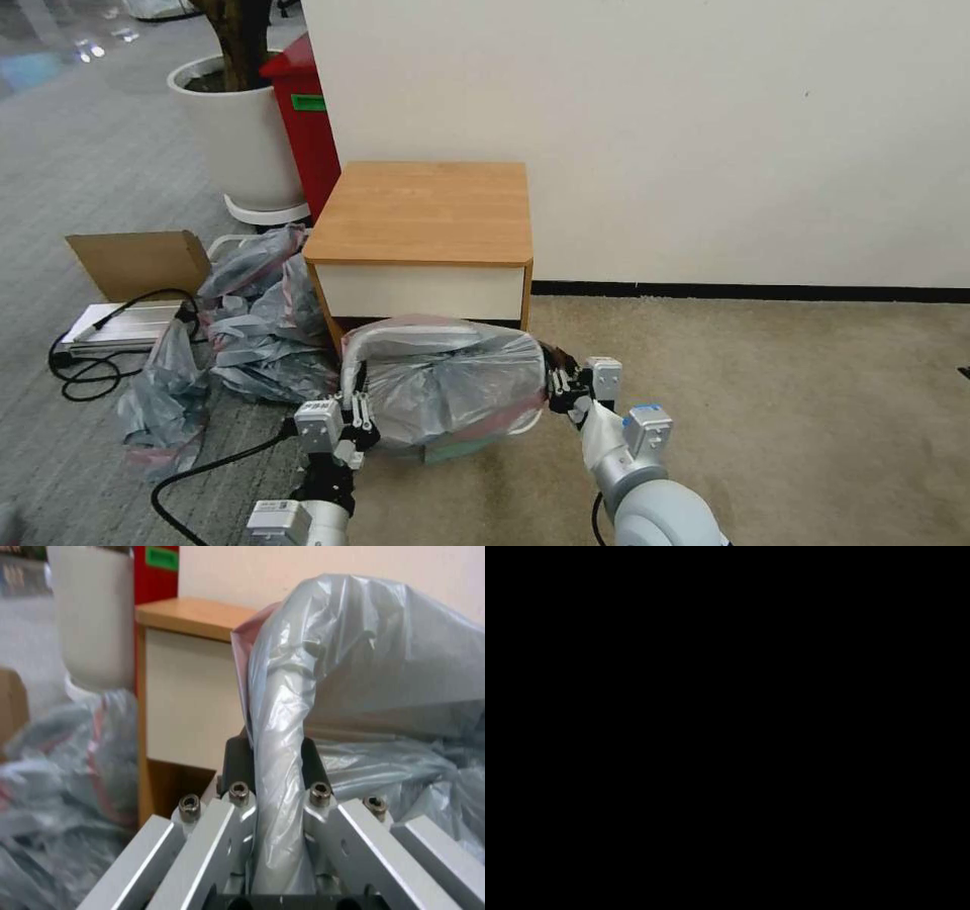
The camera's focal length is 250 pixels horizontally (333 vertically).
Q: How much is the distance from the point at [30, 797] to the table located at [186, 677], in cm? Just the number.
A: 32.9
Q: is the point at [66, 654] further away than 40 centimetres from cam
A: Yes.
Q: Report the depth value at the table located at [186, 677]. Report lengths in cm. Just the number.
A: 33.5
Q: Find the distance between the point at [30, 797] and the camera. Report lengths in cm. Just the number.
A: 41.8
Q: Tell me the distance between the point at [66, 654] and the point at [91, 655]. Report lengths in cm. Just the number.
A: 10.5
Q: Determine whether the point at [90, 749] or the point at [165, 613] is closer to the camera.
A: point at [165, 613]
Q: Given 80 centimetres, is the point at [166, 805] nearer the camera than that?
A: Yes.
Q: Length of the straight line joining the point at [165, 613] and the point at [166, 805], in cm? Just the number.
A: 32.5
